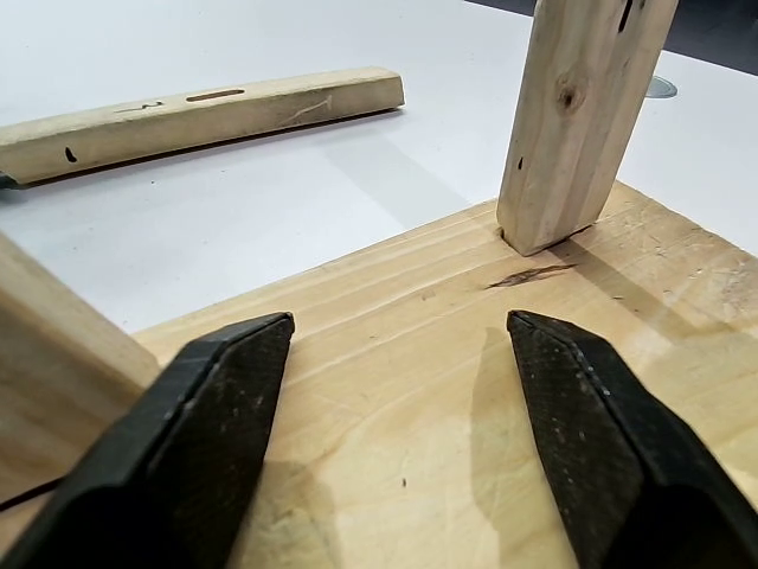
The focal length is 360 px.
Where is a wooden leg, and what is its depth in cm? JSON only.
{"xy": [593, 48], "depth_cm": 9.6}
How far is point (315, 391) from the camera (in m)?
0.097
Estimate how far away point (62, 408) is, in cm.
6.8
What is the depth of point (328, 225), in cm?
15.2
